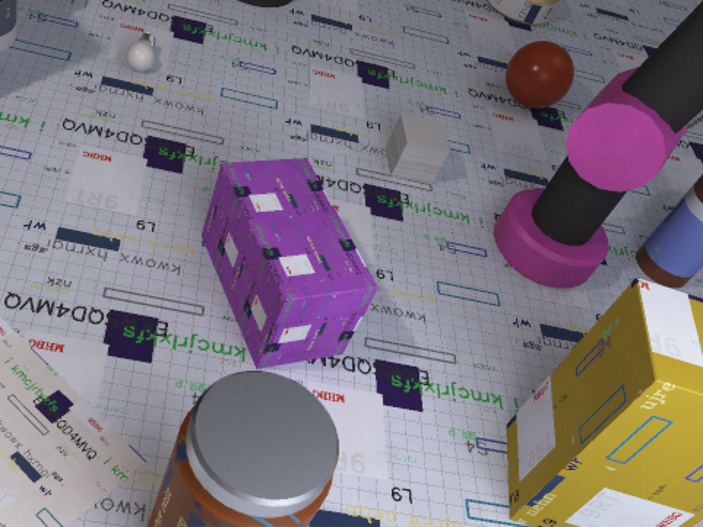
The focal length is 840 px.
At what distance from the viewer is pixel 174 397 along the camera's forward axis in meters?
0.522

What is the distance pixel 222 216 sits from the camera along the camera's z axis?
581mm

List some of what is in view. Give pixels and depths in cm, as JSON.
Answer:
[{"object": "bulb", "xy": [141, 53], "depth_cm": 71.6}, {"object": "ball", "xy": [540, 75], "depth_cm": 84.8}]

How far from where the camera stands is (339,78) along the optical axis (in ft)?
2.708

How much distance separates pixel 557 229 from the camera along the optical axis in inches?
27.25

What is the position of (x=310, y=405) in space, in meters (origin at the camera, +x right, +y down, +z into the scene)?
(-0.019, 0.067, 0.393)

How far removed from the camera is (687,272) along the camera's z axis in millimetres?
751

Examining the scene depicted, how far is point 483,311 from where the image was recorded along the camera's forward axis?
668 mm

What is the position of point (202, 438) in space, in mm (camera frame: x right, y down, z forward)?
(-66, 77, 362)

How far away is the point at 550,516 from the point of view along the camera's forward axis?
535mm

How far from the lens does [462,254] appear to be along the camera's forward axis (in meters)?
0.706
